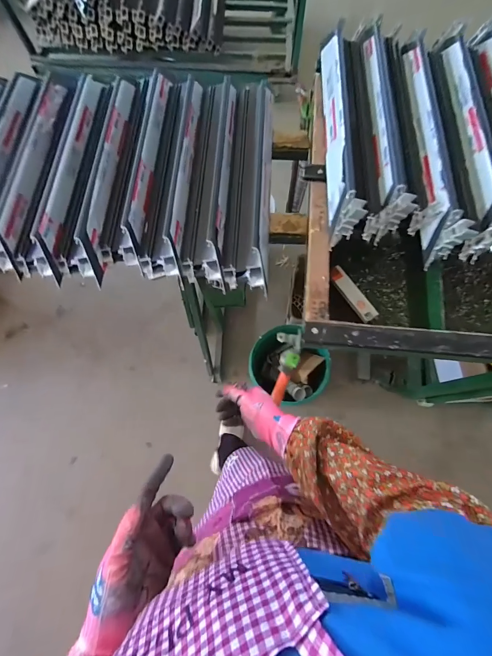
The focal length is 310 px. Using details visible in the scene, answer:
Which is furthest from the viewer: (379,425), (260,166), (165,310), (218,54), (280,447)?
(218,54)

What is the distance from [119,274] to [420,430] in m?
1.43

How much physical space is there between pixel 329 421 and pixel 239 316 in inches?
39.34

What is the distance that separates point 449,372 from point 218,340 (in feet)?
2.85

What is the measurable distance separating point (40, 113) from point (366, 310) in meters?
0.82

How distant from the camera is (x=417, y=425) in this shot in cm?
121.0

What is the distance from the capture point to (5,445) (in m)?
1.39

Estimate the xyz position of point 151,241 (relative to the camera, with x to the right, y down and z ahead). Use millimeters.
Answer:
(-187, -171, 611)

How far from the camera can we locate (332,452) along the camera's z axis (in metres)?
0.39

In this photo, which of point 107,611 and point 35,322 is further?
point 35,322

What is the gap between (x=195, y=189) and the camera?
646 millimetres

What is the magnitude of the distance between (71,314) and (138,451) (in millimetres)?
701

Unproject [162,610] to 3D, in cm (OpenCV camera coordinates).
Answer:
(-6.2, 21.2, 23.5)

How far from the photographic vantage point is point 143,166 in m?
0.63

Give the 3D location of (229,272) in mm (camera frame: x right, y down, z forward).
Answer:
(-31, -108, 591)

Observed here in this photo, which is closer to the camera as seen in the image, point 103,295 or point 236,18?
point 103,295

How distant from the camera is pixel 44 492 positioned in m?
1.32

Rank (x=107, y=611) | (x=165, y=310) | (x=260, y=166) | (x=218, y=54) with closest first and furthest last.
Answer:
(x=107, y=611) → (x=260, y=166) → (x=165, y=310) → (x=218, y=54)

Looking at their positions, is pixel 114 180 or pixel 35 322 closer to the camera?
pixel 114 180

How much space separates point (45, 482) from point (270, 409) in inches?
52.55

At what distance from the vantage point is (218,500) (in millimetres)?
655

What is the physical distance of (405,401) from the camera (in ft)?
3.95

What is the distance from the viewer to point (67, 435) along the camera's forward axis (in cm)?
137.5
